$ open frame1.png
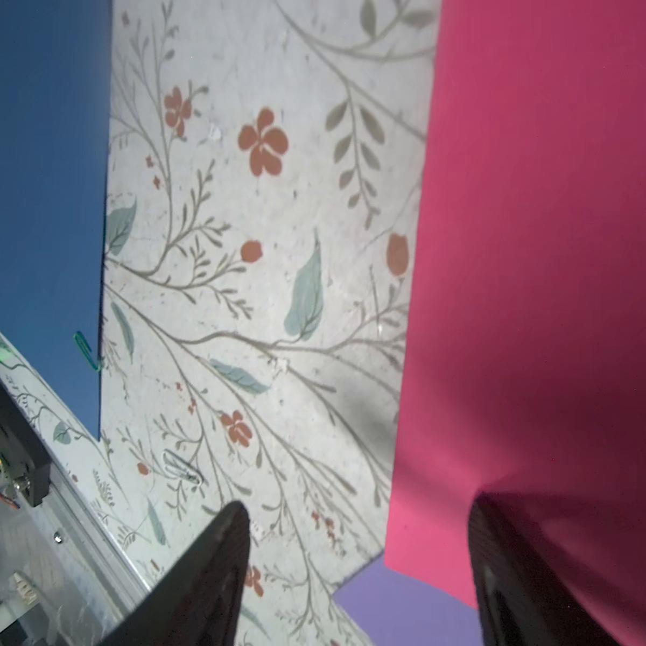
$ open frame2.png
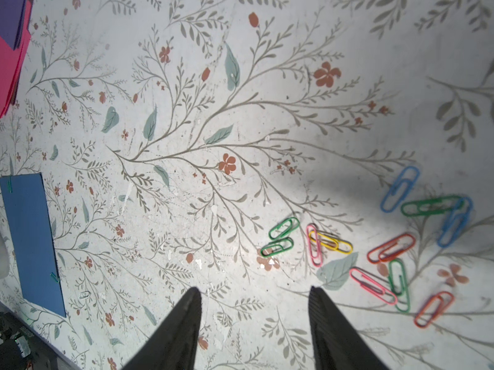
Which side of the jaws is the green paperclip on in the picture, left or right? right
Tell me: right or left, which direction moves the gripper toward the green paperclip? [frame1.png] left
